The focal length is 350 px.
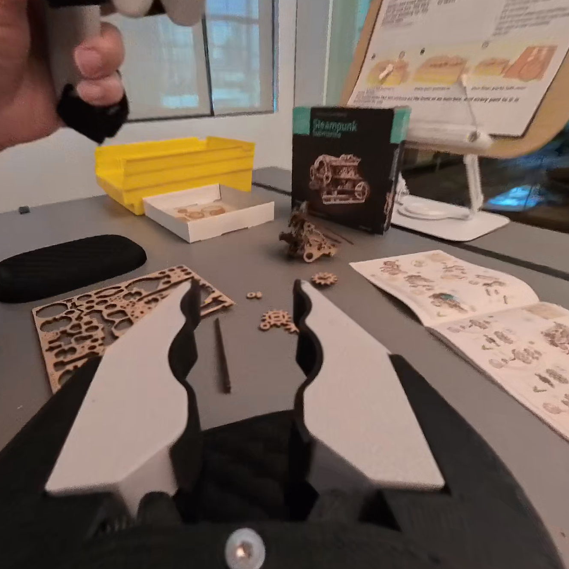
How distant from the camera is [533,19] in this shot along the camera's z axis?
0.454 m

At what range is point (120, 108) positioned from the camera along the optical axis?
210 millimetres

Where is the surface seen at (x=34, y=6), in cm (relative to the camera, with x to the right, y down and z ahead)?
(-12.7, -13.9, 17.3)

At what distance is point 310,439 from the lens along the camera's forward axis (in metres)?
0.069

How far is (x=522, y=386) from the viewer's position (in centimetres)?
27.9

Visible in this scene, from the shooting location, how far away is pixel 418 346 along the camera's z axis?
1.052 feet

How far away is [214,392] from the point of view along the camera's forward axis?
25.9 cm

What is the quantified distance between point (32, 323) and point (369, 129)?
1.611 ft

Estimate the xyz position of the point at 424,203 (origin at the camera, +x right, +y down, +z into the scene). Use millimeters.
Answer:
(259, -149, 704)

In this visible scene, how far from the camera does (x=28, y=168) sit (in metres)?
2.404

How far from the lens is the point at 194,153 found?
667 mm

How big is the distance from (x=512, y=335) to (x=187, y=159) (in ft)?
1.919

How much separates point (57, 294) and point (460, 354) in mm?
429

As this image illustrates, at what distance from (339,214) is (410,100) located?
186 millimetres

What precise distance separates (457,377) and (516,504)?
0.814 ft

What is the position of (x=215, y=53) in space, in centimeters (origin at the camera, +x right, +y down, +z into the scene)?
(-62.5, -198.3, 311.9)

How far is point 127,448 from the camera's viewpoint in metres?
0.063
